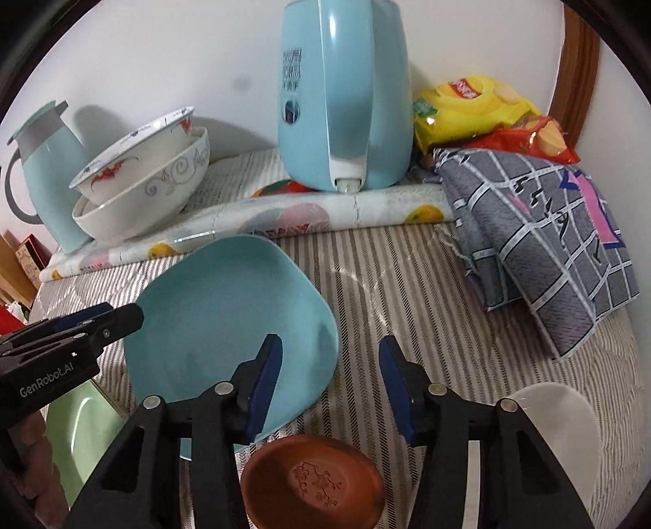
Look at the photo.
> How far does the camera sit from the blue kettle at (346, 102) in inches?
4.7 in
> What's the distance to the brown saucer at (313, 484) from the camera position in inches?
4.0 in
> How far off is the light blue squarish plate at (228, 326) from the brown saucer at (313, 484) in inches?
4.6 in
